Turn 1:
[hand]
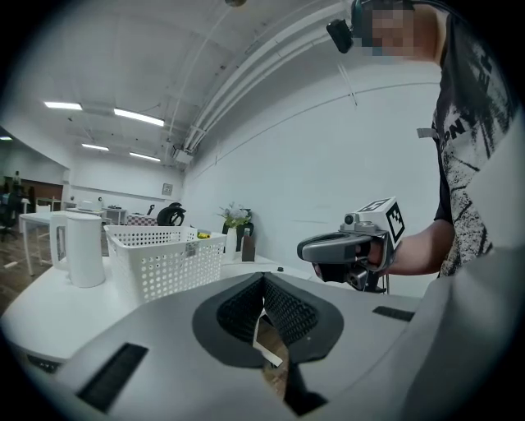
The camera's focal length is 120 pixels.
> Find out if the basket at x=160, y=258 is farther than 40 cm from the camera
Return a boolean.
False
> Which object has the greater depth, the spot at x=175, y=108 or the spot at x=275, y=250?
The spot at x=175, y=108.
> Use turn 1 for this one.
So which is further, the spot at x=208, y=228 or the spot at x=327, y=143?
The spot at x=208, y=228.
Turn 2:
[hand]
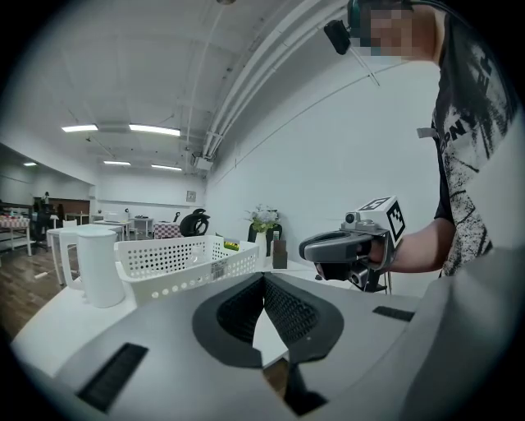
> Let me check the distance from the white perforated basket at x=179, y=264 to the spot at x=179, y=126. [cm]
About 421.0 cm.
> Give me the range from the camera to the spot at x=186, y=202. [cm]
About 555.6 cm.
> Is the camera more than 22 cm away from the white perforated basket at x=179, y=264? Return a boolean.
True
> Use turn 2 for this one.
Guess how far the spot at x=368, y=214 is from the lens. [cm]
About 17.4 cm.
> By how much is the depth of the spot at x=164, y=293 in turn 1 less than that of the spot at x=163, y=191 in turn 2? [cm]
471.0 cm.
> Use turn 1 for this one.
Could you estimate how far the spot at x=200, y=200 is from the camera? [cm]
About 294.9 cm.
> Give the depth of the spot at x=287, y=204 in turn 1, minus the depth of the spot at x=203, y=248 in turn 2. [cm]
62.1 cm.
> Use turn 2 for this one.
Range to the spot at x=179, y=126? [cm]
About 280.3 cm.
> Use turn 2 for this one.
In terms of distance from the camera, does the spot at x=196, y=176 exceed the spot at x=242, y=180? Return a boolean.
True
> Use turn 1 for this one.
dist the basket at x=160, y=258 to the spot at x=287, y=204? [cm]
About 100.6 cm.
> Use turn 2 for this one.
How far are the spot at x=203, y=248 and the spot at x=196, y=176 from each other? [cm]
About 643.4 cm.
